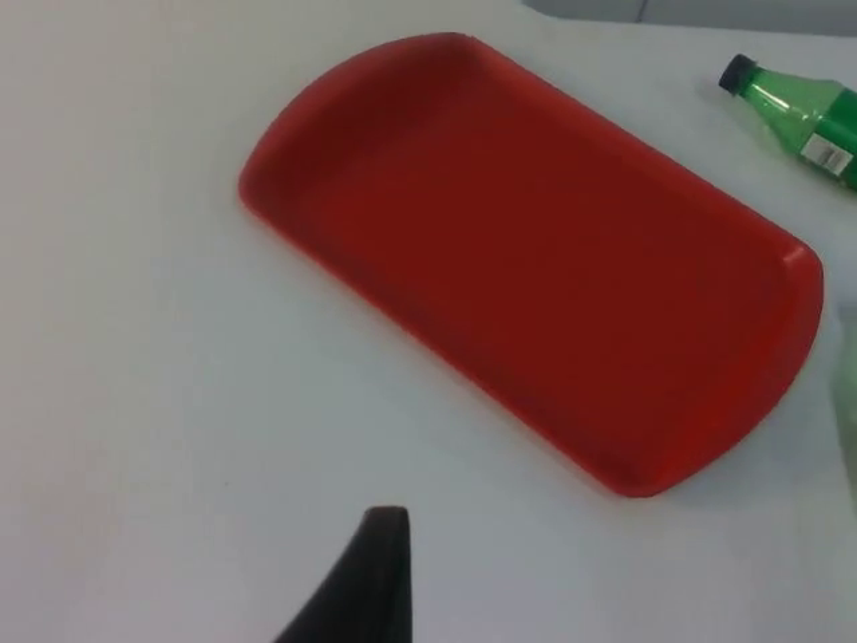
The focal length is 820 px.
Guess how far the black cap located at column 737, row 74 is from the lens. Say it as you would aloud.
sixty-five centimetres

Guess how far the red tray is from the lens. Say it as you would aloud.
fifty-six centimetres

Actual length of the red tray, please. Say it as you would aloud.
thirty-eight centimetres

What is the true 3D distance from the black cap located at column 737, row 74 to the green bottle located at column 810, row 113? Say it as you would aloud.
seven centimetres

